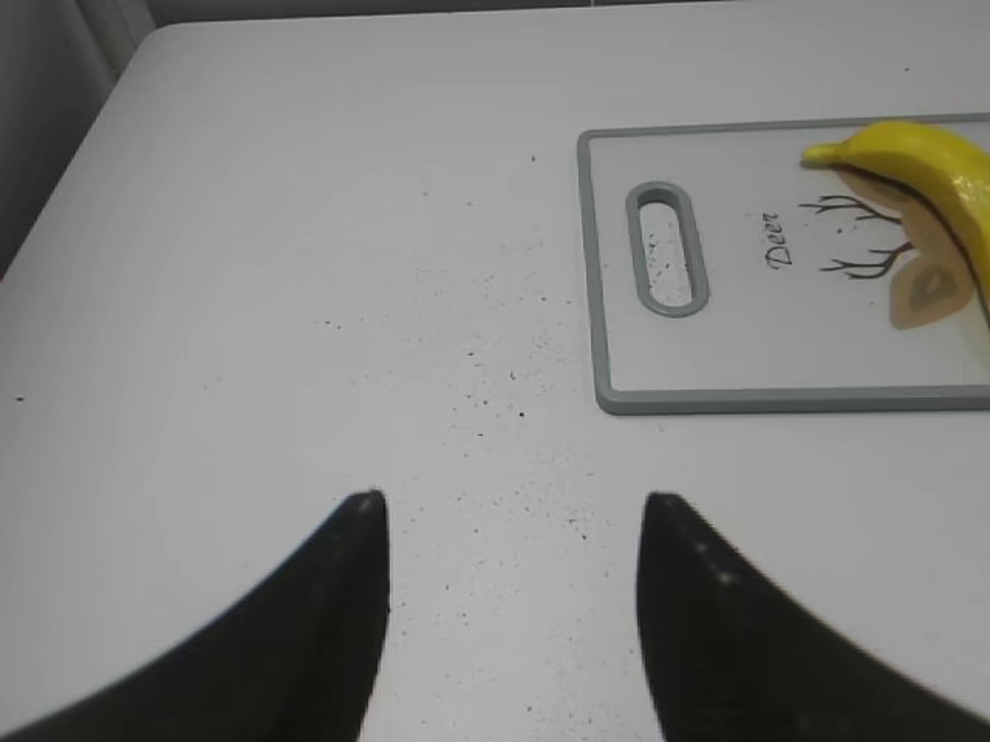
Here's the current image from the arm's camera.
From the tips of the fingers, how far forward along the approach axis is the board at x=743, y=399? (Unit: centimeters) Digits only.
25
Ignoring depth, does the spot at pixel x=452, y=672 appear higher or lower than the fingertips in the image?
lower
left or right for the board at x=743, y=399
right
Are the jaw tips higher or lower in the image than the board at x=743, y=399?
lower
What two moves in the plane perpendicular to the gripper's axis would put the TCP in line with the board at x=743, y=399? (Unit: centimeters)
12 right and 9 down
